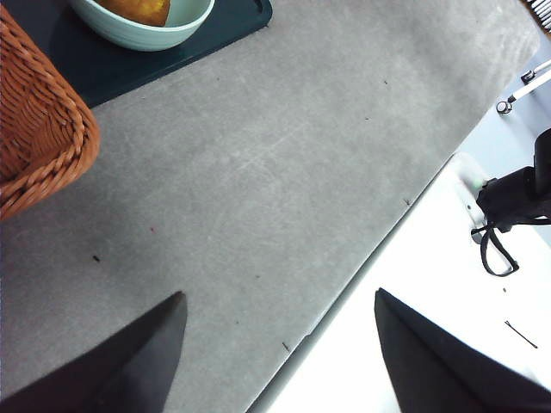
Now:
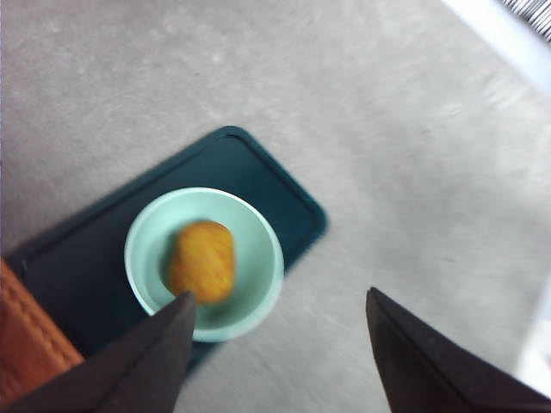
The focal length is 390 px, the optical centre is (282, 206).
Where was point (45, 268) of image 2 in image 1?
out of view
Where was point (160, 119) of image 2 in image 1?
out of view
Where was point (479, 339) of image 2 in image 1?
[403, 150]
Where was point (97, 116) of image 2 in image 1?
out of view
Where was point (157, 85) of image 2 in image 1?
out of view
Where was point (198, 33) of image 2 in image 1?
out of view
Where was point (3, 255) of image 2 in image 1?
out of view
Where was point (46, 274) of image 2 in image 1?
out of view
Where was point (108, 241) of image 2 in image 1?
out of view
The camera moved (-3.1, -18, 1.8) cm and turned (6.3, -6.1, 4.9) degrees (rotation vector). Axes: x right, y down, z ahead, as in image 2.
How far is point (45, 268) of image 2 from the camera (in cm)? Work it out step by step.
Same point in image 1: out of view, so can't triangulate
Depth by eye ≈ 31.3 cm
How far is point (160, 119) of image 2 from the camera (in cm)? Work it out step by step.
Same point in image 1: out of view, so can't triangulate
Depth by eye ≈ 42.2 cm
